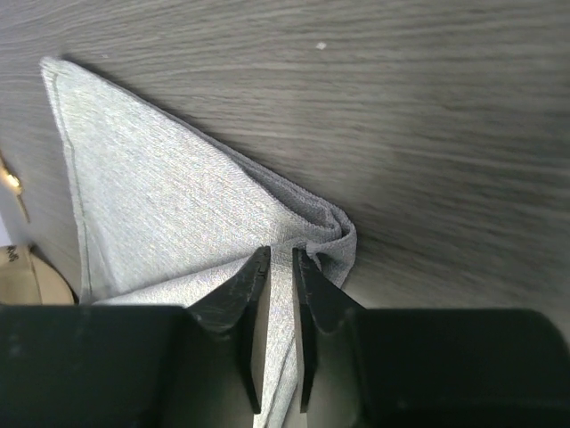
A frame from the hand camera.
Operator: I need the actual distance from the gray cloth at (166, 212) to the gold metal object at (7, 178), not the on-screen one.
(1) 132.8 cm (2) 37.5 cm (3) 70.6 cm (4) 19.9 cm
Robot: (2)
